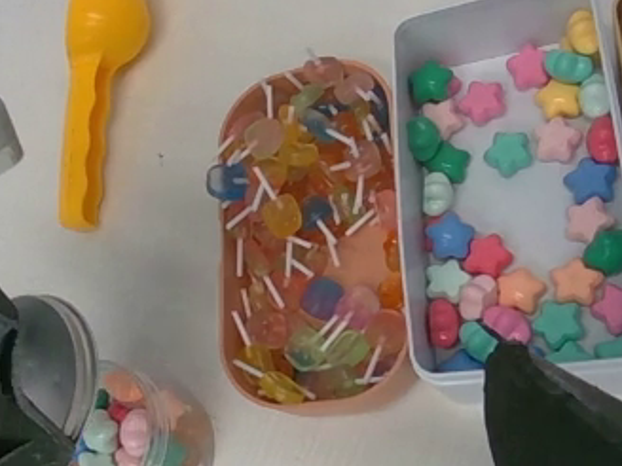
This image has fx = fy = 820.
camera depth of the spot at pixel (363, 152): 42.7 centimetres
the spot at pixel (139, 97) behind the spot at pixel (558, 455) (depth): 44.3 centimetres
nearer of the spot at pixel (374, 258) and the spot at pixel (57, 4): The spot at pixel (374, 258)
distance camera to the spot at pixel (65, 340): 37.4 centimetres
